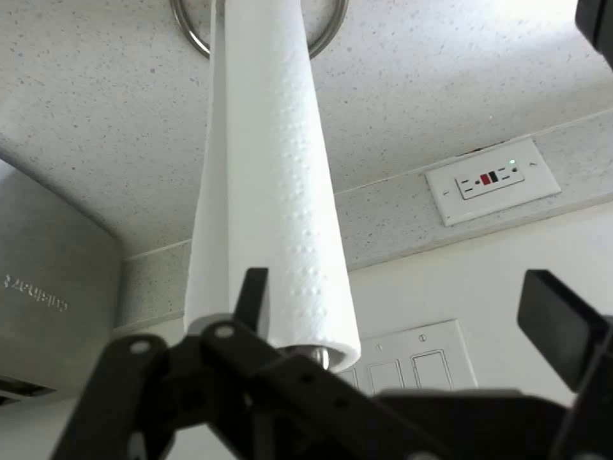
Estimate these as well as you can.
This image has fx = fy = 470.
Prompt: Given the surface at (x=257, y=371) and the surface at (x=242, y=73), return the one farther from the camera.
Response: the surface at (x=242, y=73)

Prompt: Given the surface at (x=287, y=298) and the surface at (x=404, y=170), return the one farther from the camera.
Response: the surface at (x=404, y=170)

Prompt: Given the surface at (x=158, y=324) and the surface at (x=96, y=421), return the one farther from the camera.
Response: the surface at (x=158, y=324)

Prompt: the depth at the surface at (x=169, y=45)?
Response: about 397mm

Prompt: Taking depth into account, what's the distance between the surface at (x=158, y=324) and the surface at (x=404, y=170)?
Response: about 376mm

